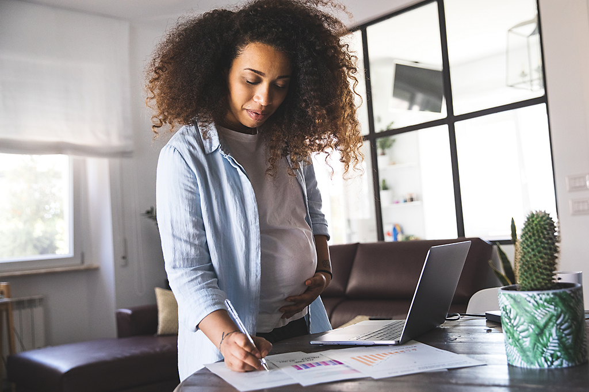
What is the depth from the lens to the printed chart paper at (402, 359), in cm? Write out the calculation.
Edges: (321, 352), (484, 363)
Actual size across the view ≈ 28.0 cm
Size in the image = √((484 − 321)² + (363 − 352)²) = 163 px
Focal length ≈ 500 px
Distance from the camera = focal length × actual size ÷ size in the image = 500 × 28.0 ÷ 163 = 85.9 cm
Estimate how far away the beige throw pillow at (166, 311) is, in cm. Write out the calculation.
Edges: (165, 289), (168, 334)
Actual size across the view ≈ 32.6 cm
Size in the image = √((168 − 165)² + (334 − 289)²) = 45 px
Distance from the camera = focal length × actual size ÷ size in the image = 500 × 32.6 ÷ 45 = 362.2 cm
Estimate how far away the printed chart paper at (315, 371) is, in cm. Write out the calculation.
Edges: (265, 357), (364, 376)
Actual size across the view ≈ 17.0 cm
Size in the image = √((364 − 265)² + (376 − 357)²) = 101 px
Distance from the camera = focal length × actual size ÷ size in the image = 500 × 17.0 ÷ 101 = 84.2 cm
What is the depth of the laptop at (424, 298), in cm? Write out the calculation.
Edges: (337, 344), (470, 240)
Actual size across the view ≈ 35.8 cm
Size in the image = √((470 − 337)² + (344 − 240)²) = 169 px
Distance from the camera = focal length × actual size ÷ size in the image = 500 × 35.8 ÷ 169 = 105.9 cm
